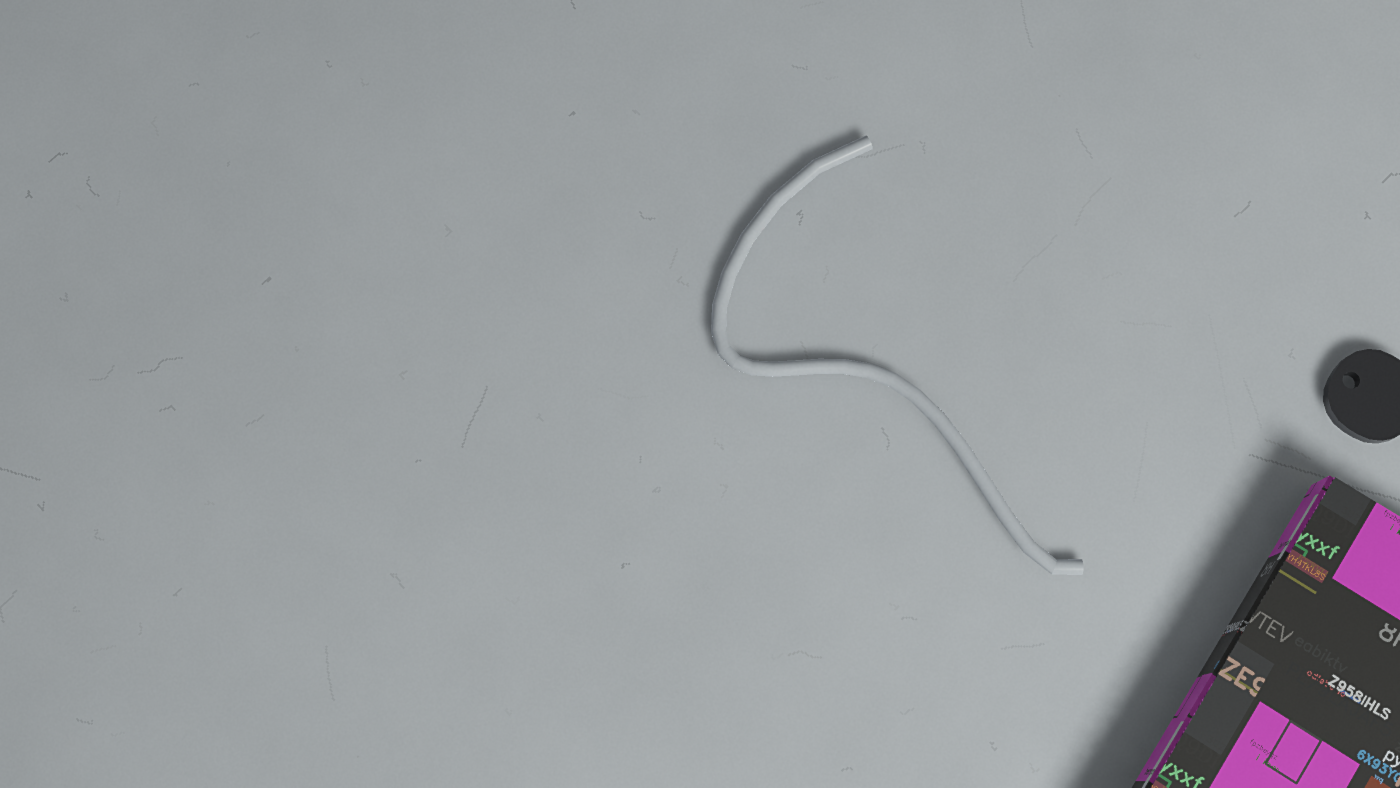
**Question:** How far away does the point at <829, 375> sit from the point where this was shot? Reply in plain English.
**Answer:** It's about 429 mm away.

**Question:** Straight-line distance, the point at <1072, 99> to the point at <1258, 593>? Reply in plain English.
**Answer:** My estimate is 126 mm.

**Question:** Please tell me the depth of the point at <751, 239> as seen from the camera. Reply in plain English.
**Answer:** The depth is 433 mm.

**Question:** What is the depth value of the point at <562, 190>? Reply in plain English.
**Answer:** It's 440 mm away.

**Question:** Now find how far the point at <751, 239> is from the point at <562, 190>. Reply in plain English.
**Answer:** Roughly 47 mm in a straight line.

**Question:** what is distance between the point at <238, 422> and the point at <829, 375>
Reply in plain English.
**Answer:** About 139 mm apart.

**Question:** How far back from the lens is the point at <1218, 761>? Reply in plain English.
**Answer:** 394 mm.

